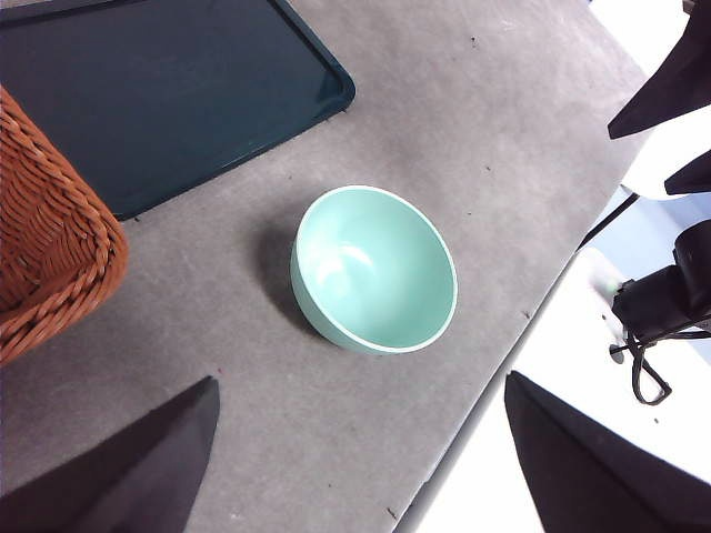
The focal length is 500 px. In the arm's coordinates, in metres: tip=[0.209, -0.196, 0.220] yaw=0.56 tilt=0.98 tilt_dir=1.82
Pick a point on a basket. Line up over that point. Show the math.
Basket: pixel (62, 243)
Spot straight below the gripper: (216, 497)
Gap right in the image ≈ -0.103 m
Gap up in the image ≈ 0.106 m
Image right, in the arm's axes = (cos(yaw), sin(yaw)) = (cos(0.56), sin(0.56)) = (0.847, 0.531)
Image up, in the arm's axes = (-sin(yaw), cos(yaw)) = (-0.531, 0.847)
Move = gap right × image right + gap up × image up = -0.103 × (0.847, 0.531) + 0.106 × (-0.531, 0.847) = (-0.144, 0.035) m
Target = tip + move = (0.209, -0.196) + (-0.144, 0.035) = (0.065, -0.161) m
Distance to move = √((-0.144)² + 0.035²) = 0.148 m
Lined up before moving (within 0.02 m)? 0.148 ≥ 0.02, so no
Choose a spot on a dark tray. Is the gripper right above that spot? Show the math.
Dark tray: pixel (157, 94)
Spot straight below the gripper: (216, 497)
Gap right in the image ≈ -0.086 m
Gap up in the image ≈ 0.260 m
Image right, in the arm's axes = (cos(yaw), sin(yaw)) = (cos(0.56), sin(0.56)) = (0.847, 0.531)
Image up, in the arm's axes = (-sin(yaw), cos(yaw)) = (-0.531, 0.847)
Move = gap right × image right + gap up × image up = -0.086 × (0.847, 0.531) + 0.260 × (-0.531, 0.847) = (-0.211, 0.175) m
Target = tip + move = (0.209, -0.196) + (-0.211, 0.175) = (-0.002, -0.021) m
Distance to move = √((-0.211)² + 0.175²) = 0.274 m
Lined up (within 0.02 m)? 0.274 ≥ 0.02, so no
